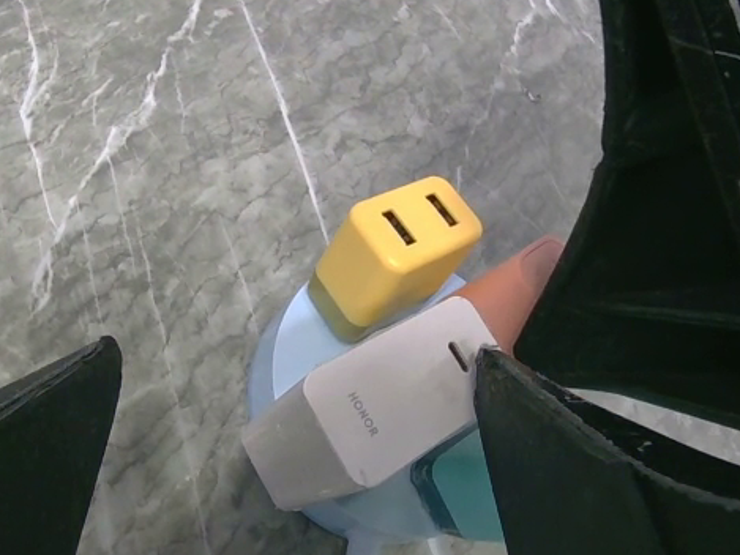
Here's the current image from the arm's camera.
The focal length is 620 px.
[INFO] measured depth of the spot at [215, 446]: 20.3 cm.
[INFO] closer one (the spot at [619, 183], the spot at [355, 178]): The spot at [619, 183].
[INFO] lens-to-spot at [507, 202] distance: 31.3 cm.
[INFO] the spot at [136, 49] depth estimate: 25.5 cm.
